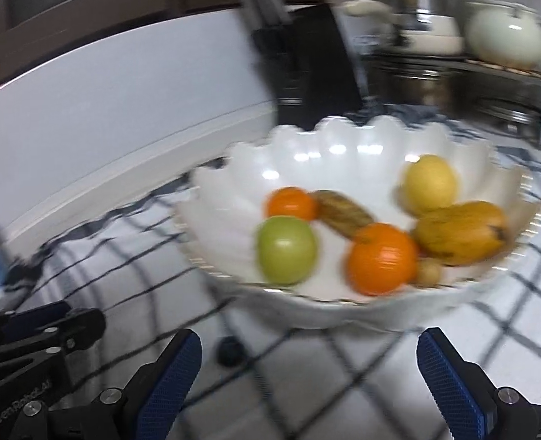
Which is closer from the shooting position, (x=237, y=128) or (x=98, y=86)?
(x=98, y=86)

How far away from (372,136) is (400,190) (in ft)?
0.248

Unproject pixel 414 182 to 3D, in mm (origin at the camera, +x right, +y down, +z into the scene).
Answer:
(122, -34, 245)

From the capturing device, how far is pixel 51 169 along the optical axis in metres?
0.369

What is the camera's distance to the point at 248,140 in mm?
543

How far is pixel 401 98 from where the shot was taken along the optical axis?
529 millimetres

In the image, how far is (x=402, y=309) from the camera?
0.124 meters

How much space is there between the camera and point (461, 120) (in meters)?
0.526

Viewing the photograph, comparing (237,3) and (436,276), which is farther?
(237,3)

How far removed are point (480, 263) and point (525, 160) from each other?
0.269 m

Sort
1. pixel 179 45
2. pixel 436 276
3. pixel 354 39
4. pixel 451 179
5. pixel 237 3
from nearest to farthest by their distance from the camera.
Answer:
pixel 436 276, pixel 451 179, pixel 179 45, pixel 237 3, pixel 354 39

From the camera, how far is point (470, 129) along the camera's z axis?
483 millimetres

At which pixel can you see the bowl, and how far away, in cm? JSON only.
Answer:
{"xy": [355, 156], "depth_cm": 34.0}

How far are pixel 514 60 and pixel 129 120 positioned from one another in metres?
0.646

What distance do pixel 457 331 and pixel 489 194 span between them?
5.29 inches

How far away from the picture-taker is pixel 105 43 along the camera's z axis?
0.350m

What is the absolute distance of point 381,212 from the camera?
0.922 feet

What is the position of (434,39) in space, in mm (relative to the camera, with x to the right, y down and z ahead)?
(288, -346, 447)
